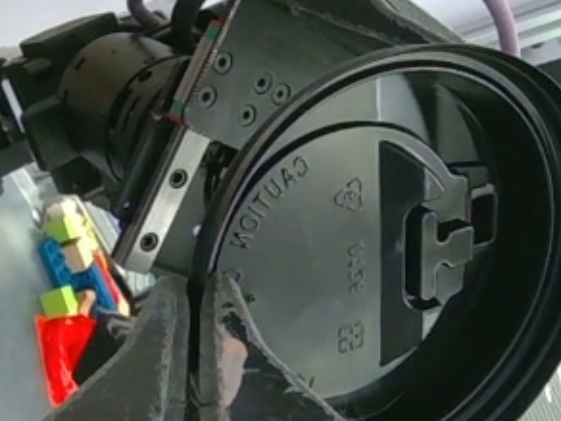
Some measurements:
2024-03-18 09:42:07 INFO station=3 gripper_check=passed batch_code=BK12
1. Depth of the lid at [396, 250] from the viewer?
17.7 cm
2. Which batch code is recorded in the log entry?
The recorded batch code is BK12.
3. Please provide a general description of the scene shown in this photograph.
The photograph is a close view from a robotic gripper, whose dark, worn fingers are at the bottom of the frame. A large, round, black plastic object with raised markings fills much of the right side, and black mechanical parts are visible at the upper left. Several colourful blocks and a bright red item lie on a pale surface at the left.
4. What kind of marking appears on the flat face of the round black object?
Raised, mirrored lettering and symbols
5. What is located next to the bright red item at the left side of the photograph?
A group of colourful blocks
